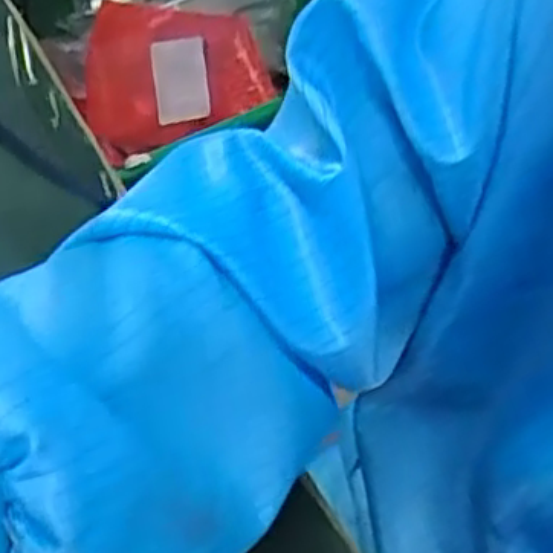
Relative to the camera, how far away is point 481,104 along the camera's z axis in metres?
0.298

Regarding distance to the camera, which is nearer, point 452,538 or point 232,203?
point 232,203

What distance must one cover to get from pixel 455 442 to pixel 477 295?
0.293 feet

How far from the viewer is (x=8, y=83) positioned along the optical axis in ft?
1.582

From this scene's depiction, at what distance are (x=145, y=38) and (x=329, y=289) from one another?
511 millimetres

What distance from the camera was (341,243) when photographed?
32.0 centimetres

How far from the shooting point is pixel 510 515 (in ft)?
1.150

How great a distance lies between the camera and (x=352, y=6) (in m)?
0.308

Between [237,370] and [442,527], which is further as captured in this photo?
[442,527]

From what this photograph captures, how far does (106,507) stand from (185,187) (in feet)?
0.409

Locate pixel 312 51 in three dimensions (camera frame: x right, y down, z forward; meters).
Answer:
(0.012, -0.075, 0.320)

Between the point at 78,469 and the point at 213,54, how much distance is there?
632mm

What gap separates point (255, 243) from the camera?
315mm

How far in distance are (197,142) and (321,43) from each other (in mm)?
56

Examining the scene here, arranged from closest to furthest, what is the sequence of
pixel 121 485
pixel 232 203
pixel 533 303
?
1. pixel 121 485
2. pixel 232 203
3. pixel 533 303

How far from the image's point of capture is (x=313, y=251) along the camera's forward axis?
0.326 m

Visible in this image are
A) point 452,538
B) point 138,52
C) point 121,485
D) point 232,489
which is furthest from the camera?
point 138,52

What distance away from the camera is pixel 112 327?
0.271 m

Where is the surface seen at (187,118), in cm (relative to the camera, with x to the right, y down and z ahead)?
(-7.6, -13.5, 81.3)

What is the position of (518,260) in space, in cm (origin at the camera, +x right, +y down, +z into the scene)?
(8.4, -0.6, 34.2)

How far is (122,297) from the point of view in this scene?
0.919 feet

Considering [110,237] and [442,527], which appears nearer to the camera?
[110,237]

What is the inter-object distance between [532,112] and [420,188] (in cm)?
4.7
